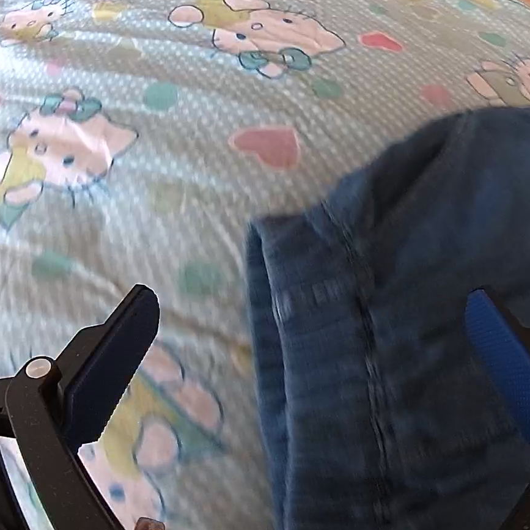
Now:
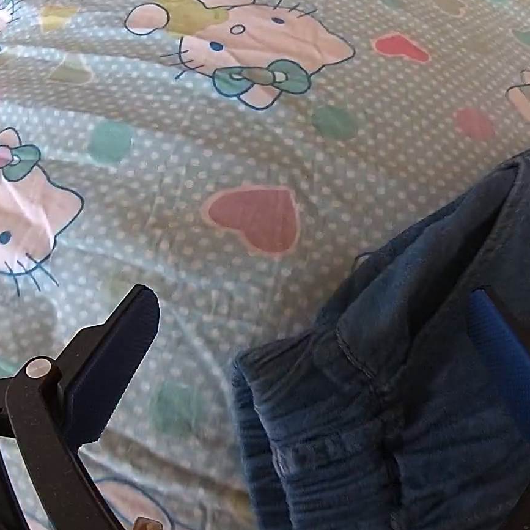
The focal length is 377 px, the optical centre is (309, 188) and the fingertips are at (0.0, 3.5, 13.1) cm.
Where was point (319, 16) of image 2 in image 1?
[319, 18]
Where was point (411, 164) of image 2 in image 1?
[384, 118]
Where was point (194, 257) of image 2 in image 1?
[222, 170]
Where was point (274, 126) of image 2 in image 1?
[283, 89]
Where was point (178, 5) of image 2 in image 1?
[210, 7]
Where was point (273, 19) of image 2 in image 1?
[284, 20]
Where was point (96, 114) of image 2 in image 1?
[149, 77]
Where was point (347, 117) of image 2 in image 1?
[337, 86]
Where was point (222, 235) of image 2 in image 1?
[243, 156]
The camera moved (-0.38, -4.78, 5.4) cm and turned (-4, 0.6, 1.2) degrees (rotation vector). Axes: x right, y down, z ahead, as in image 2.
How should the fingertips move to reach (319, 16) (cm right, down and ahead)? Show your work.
Same point in image 1: (319, 18)
Lens distortion: too large to triangulate
Depth ≈ 20.8 cm
Right of the camera ≈ 0.6 cm
Down from the camera ≈ -10.2 cm
From the fingertips = (right, down, depth) − fingertips = (0.6, -10.2, 20.8) − (0.0, 3.5, 13.1) = (0.6, -13.7, 7.7) cm
Would the fingertips close on that exact spot? no
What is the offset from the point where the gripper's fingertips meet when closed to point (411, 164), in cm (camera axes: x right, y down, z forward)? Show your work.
Same point in image 1: (384, 118)
Lens distortion: small
Corrected for the turn = (384, 118) rotated by (4, -0.6, -1.2) degrees = (379, 89)
Parallax in y = 89 − 164 = -75 px
Pixels from centre = 89 − 188 = -99 px
Depth = (focal length × move down − pixels from centre × move ahead) ÷ parallax = (377 × (-4.78) − (-99) × 5.4) ÷ (-75) = (-1802.06 − (-534.6)) ÷ (-75) = -1267.46 ÷ (-75) = 16.9 cm
Right of the camera ≈ 4.7 cm
Down from the camera ≈ -1.1 cm
From the fingertips = (right, down, depth) − fingertips = (4.7, -1.1, 16.9) − (0.0, 3.5, 13.1) = (4.7, -4.6, 3.8) cm
Would the fingertips close on that exact spot? no
